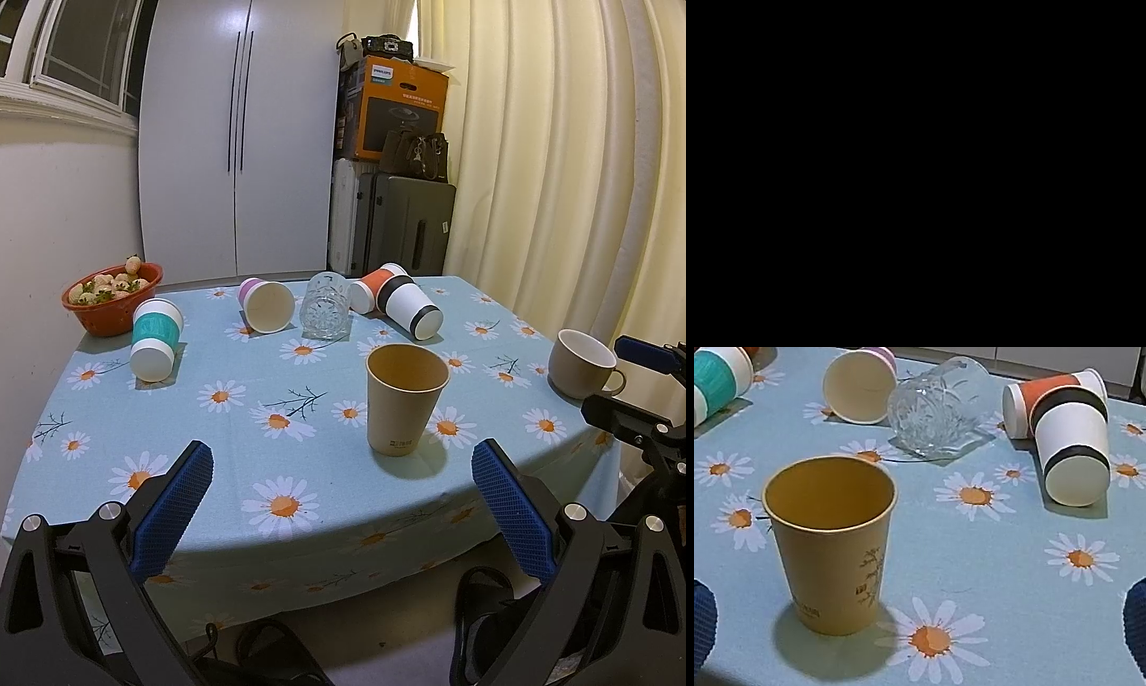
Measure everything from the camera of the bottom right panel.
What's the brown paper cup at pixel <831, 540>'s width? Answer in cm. It's about 5.9 cm across.
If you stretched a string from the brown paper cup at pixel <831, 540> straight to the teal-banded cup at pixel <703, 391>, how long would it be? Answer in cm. Around 30.4 cm.
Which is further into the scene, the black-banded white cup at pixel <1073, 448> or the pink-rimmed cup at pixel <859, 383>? The pink-rimmed cup is the farther one.
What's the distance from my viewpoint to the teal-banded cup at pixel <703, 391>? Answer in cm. Roughly 46.8 cm.
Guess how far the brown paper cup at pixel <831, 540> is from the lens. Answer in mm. The camera is 235 mm from the brown paper cup at pixel <831, 540>.
